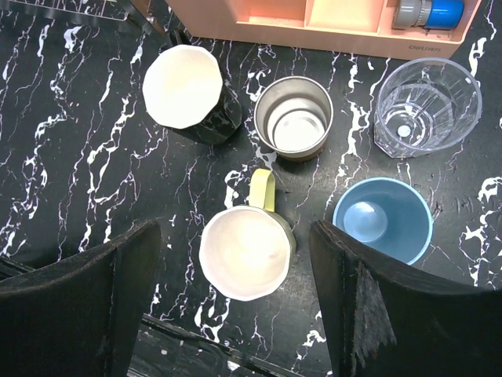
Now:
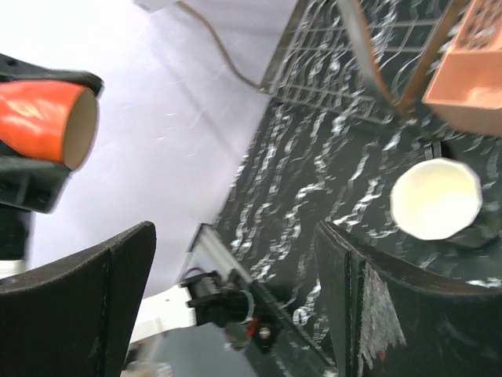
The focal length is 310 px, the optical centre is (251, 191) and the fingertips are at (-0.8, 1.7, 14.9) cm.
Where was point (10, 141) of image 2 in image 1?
out of view
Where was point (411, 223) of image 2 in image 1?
[166, 114]
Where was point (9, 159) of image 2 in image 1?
out of view
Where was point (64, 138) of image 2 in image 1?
out of view
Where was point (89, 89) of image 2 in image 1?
out of view
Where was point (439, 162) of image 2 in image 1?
[182, 49]
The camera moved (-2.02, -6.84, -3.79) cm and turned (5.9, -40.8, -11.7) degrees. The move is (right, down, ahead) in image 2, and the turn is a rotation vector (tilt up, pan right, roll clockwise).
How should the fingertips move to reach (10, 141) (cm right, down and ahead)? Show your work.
In image 1: out of view, so can't triangulate
Depth by eye ≈ 20.7 cm
Right of the camera ≈ -16.4 cm
Down from the camera ≈ -3.4 cm
Offset = (right, down, depth) − fingertips = (-16.4, -3.4, 20.7) − (-0.8, 1.7, 14.9) = (-15.6, -5.1, 5.8) cm
Is that point where the fingertips would close? no
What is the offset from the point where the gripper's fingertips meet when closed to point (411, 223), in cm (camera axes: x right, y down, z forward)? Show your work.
In image 1: (166, 114)
Lens distortion: small
With the camera's turn undone = (166, 114) rotated by (-5.9, 40.8, 11.7) degrees = (413, 151)
Parallax in y = 151 − 223 = -72 px
Pixels from centre = 151 − 191 = -40 px
Depth = (focal length × move down − pixels from centre × move ahead) ÷ parallax = (310 × (-6.84) − (-40) × (-3.79)) ÷ (-72) = (-2120.4 − 151.6) ÷ (-72) = -2272 ÷ (-72) = 31.6 cm
Right of the camera ≈ 16.5 cm
Down from the camera ≈ 3.3 cm
Offset = (right, down, depth) − fingertips = (16.5, 3.3, 31.6) − (-0.8, 1.7, 14.9) = (17.3, 1.6, 16.7) cm
Is that point where the fingertips would close? no
